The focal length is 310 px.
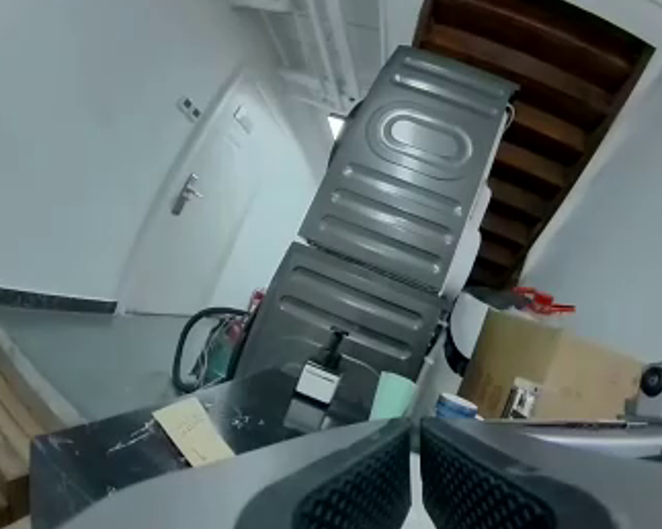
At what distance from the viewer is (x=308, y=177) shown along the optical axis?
3.99 m

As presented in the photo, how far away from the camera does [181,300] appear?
268.5 cm

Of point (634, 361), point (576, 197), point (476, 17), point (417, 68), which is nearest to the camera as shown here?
point (634, 361)

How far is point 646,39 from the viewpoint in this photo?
75.6 centimetres

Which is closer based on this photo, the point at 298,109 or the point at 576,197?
the point at 576,197

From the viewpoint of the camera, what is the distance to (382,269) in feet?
2.90

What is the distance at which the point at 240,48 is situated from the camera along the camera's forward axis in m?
2.12

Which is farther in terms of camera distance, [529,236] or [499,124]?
[529,236]

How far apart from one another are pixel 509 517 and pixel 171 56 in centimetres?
233.7

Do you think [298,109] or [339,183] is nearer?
[339,183]

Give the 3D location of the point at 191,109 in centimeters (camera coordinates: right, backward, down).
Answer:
(-99.2, -202.6, -104.2)

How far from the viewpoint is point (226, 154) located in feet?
8.35

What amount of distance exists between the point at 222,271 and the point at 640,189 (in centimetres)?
331.3

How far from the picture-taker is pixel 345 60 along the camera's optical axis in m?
2.07

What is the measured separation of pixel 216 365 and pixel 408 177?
48.15 inches

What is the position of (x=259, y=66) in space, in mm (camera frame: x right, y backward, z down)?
(-657, -2382, -1615)

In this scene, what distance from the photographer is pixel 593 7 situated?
2.671 ft

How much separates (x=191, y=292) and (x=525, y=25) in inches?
121.82

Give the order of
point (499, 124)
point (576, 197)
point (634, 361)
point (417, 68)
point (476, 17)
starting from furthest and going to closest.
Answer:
point (576, 197), point (476, 17), point (417, 68), point (499, 124), point (634, 361)

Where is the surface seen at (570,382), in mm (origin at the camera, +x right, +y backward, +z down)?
(487, -493, 254)

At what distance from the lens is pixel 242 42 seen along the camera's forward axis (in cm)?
209.8

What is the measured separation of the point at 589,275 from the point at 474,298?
25.71 inches

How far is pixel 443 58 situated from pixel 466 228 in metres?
0.65
